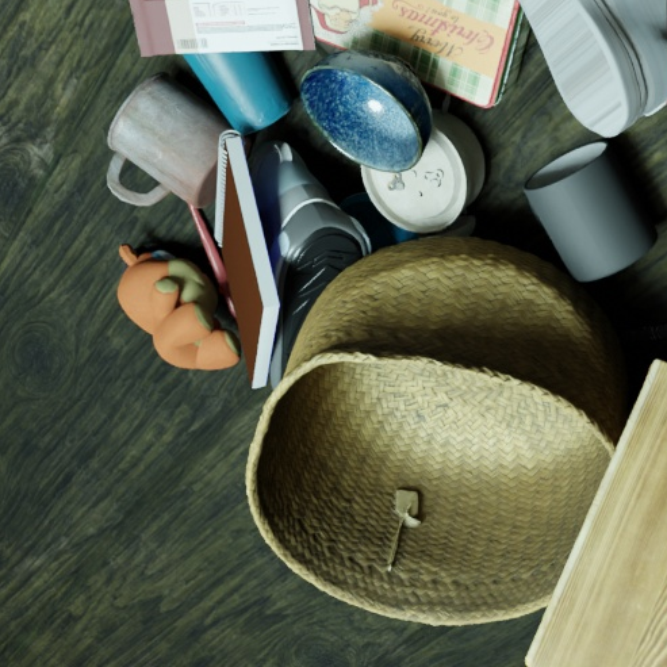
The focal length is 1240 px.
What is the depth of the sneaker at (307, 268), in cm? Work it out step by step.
Edge pixels: (260, 146), (279, 383)
Actual span parallel to the image plane ≈ 22.5 cm
Apparent span = √((279 − 260)² + (383 − 146)²) = 238 px
Distance = focal length × actual span ÷ apparent span = 1240 × 22.5 ÷ 238 = 117.2 cm
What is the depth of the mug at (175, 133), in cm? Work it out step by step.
Edge pixels: (157, 74), (157, 202)
Actual span parallel to the image plane ≈ 12.1 cm
Apparent span = 202 − 74 = 128 px
Distance = focal length × actual span ÷ apparent span = 1240 × 12.1 ÷ 128 = 117.2 cm
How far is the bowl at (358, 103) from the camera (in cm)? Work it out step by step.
Edge pixels: (304, 108), (431, 108)
Actual span parallel to the image plane ≈ 10.2 cm
Apparent span = 431 − 304 = 127 px
Distance = focal length × actual span ÷ apparent span = 1240 × 10.2 ÷ 127 = 99.6 cm
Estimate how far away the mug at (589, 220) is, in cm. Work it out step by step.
Edge pixels: (559, 156), (619, 272)
Actual span parallel to the image plane ≈ 10.7 cm
Apparent span = √((619 − 559)² + (272 − 156)²) = 131 px
Distance = focal length × actual span ÷ apparent span = 1240 × 10.7 ÷ 131 = 101.3 cm
